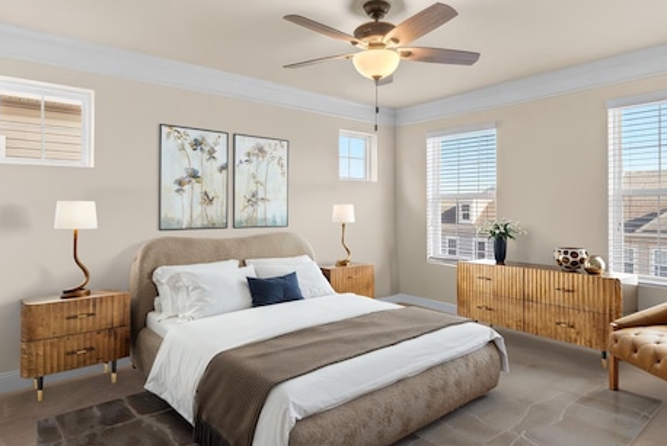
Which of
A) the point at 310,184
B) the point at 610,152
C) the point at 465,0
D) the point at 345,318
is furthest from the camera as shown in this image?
the point at 310,184

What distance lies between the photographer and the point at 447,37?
11.3ft

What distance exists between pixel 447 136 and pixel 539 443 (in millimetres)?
3851

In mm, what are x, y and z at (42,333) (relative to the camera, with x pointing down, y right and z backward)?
(799, -2108, -3400)

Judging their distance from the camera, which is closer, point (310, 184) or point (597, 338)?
point (597, 338)

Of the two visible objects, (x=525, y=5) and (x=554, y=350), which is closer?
(x=525, y=5)

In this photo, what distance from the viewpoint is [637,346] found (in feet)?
9.64

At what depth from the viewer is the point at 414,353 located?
2.77m

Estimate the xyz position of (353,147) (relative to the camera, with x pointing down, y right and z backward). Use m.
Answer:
(-1.02, 0.28, -5.89)

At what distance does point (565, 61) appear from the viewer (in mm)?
4020

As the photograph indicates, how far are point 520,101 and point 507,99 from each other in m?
0.16

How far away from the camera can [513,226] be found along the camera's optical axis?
4749 mm

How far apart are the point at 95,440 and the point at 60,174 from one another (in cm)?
214

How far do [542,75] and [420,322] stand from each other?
3023 mm

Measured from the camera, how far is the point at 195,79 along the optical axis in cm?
444

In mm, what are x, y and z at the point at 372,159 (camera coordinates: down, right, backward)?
(-889, 554, -6054)

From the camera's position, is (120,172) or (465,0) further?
(120,172)

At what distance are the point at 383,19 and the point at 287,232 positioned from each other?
2678 mm

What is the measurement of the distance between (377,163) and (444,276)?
179 cm

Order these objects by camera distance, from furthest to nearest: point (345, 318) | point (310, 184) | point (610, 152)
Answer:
point (310, 184)
point (610, 152)
point (345, 318)

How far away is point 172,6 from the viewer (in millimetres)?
3086

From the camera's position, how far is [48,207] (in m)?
3.77

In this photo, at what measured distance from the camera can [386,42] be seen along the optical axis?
2787mm
